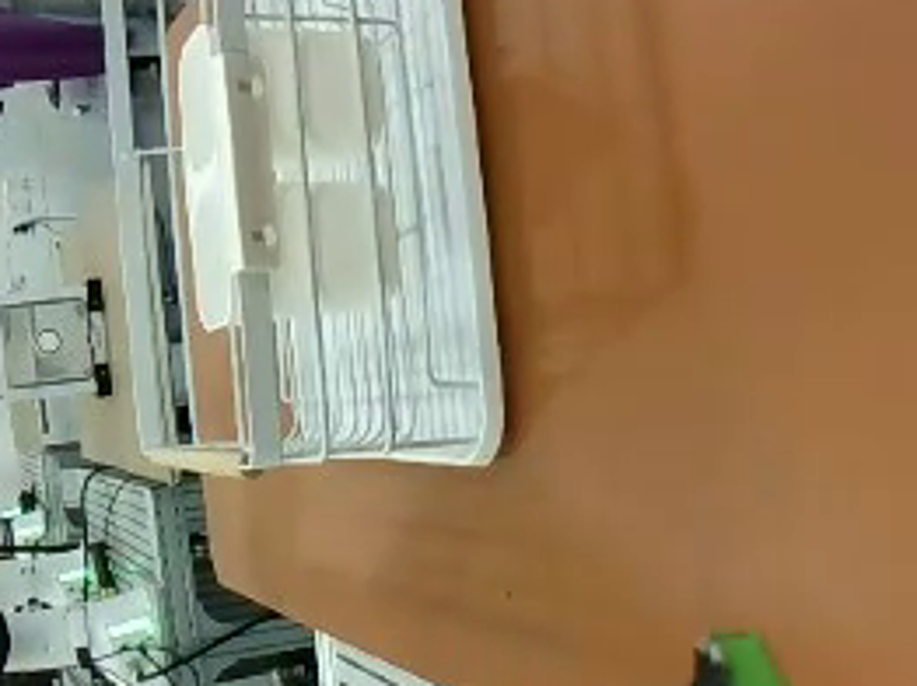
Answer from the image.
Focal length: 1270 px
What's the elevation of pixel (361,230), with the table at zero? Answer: Its height is 9.0 cm.
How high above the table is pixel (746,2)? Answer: Its height is 0.0 cm.
